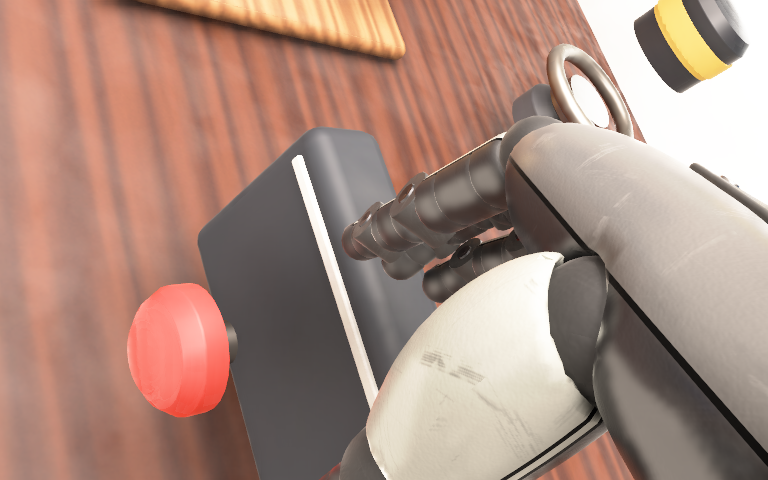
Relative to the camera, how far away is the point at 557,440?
7.7 cm

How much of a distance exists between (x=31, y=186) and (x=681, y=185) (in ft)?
0.98

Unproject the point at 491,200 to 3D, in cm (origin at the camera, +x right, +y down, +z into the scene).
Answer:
(2.1, -0.8, 12.8)

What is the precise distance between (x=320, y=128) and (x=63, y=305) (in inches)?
5.79

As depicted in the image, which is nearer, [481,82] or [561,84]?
[561,84]

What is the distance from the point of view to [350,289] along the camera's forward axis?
0.723 ft

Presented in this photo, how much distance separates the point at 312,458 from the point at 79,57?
0.819 ft

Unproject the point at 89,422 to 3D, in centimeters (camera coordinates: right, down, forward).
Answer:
(-12.5, 7.7, 27.4)

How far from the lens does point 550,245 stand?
3.49 inches

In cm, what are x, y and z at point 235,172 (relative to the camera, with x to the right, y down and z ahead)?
(-8.8, -4.0, 38.4)

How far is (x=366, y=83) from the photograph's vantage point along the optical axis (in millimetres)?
508

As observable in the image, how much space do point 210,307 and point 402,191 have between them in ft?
0.28

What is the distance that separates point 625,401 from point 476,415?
1.9 cm

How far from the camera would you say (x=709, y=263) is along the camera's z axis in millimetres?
66

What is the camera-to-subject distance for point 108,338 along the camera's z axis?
0.965 feet

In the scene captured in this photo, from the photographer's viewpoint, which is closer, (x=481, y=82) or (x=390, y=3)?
(x=390, y=3)

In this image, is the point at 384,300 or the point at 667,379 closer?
the point at 667,379

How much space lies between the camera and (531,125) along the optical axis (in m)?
0.12

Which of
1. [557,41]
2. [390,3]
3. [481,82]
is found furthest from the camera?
[557,41]

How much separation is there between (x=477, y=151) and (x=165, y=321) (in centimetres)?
12.2

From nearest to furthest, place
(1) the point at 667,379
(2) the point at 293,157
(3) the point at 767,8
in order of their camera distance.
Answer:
(1) the point at 667,379 < (2) the point at 293,157 < (3) the point at 767,8

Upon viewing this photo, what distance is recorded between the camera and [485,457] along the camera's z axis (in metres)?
0.08

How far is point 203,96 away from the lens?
0.39 m
